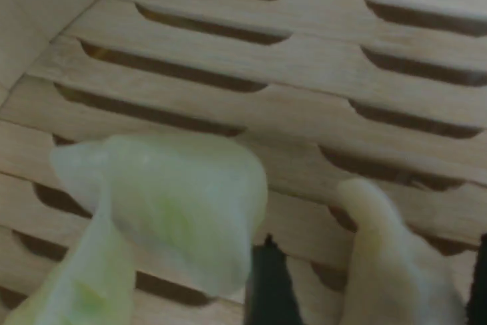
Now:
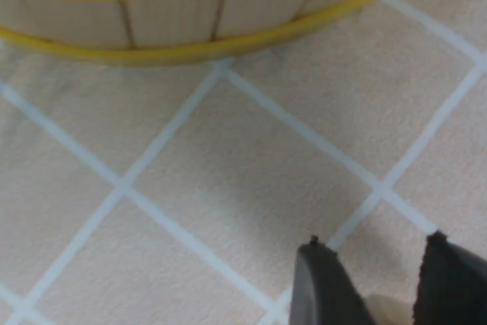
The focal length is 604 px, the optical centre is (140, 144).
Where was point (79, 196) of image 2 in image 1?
out of view
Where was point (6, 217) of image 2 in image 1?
out of view
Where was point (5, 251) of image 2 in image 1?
out of view
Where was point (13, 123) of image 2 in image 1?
out of view
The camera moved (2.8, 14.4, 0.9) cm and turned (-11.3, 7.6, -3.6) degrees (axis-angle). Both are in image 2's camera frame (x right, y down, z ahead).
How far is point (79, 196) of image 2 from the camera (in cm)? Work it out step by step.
In image 1: out of view, so can't triangulate
Estimated depth ≈ 15.6 cm
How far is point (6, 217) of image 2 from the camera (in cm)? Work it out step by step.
In image 1: out of view, so can't triangulate
Estimated depth ≈ 15.7 cm
